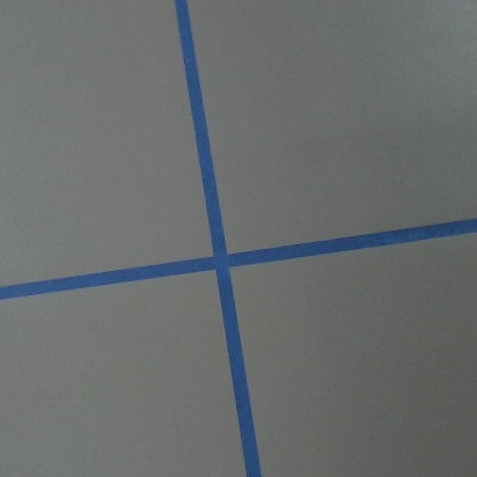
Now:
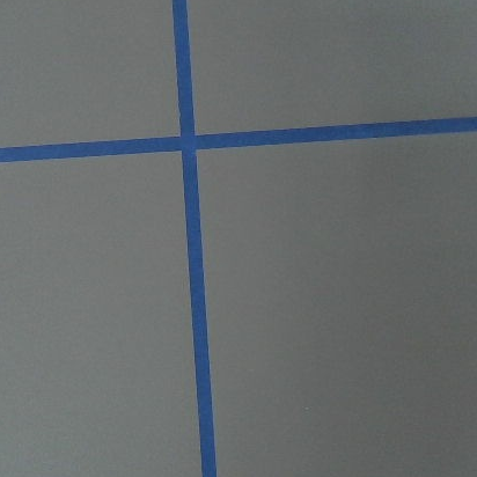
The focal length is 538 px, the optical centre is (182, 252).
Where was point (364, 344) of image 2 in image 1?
[422, 454]
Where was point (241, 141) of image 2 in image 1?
[271, 257]
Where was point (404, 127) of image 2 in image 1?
[429, 231]
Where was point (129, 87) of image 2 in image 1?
[162, 216]
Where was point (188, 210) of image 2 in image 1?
[226, 326]
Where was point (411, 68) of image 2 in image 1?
[427, 176]
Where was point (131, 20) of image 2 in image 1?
[161, 157]
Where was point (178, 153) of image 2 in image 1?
[213, 272]
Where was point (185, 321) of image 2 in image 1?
[233, 439]
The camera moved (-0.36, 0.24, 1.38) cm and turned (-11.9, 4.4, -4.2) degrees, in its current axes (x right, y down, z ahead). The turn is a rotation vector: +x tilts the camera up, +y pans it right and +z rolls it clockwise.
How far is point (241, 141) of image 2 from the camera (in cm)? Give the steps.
Match in image 1: (271, 257)
Lens distortion: small
Corrected for the turn = (271, 257) rotated by (11.9, -4.4, 4.2) degrees = (234, 150)
Disparity in y = 150 - 141 = 9 px, too small to triangulate
Depth by eye ≈ 36.8 cm
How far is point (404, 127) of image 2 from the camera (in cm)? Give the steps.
Match in image 1: (429, 231)
Lens distortion: small
Corrected for the turn = (429, 231) rotated by (11.9, -4.4, 4.2) degrees = (391, 136)
Disparity in x = 391 - 404 = -13 px
Pixels from centre = 391 - 182 = 209 px
Depth = (focal length * move right - pixels from centre * move ahead) / disparity = (538 * (-0.36) - 209 * 1.38) / (-13) = (-193.68 - 288.42) / (-13) = -482.1 / (-13) = 37.1 cm
